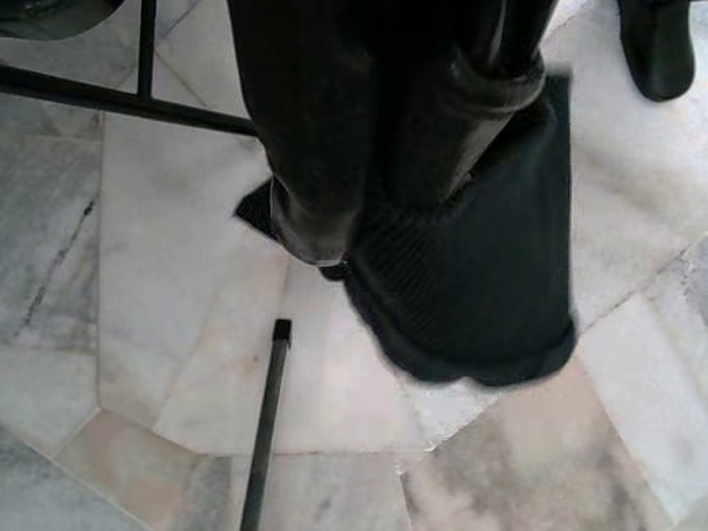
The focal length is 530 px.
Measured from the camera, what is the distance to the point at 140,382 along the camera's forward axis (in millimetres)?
662

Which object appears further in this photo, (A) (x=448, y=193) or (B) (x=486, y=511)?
(B) (x=486, y=511)

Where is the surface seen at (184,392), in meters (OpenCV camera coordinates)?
(-0.215, 0.161, 0.664)

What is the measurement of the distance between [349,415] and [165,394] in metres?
0.23

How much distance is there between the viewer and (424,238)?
3.40 inches

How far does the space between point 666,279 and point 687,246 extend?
1.80 inches

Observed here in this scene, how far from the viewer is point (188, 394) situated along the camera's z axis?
0.66 meters

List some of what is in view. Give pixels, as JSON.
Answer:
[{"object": "dark cloth", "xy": [482, 283]}]

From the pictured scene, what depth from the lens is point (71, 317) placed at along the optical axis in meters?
0.65

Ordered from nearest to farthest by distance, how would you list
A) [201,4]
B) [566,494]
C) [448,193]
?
[448,193], [201,4], [566,494]

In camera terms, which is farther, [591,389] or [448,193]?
[591,389]

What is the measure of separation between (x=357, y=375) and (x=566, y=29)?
18.65 inches

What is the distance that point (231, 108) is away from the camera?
2.018 feet

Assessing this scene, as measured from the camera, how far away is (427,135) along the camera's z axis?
0.06 meters

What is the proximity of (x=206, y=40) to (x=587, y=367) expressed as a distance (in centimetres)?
60.2

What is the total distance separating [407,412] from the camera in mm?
673

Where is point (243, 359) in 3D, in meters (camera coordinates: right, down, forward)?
(-0.139, 0.118, 0.659)

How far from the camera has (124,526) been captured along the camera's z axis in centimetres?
69.2
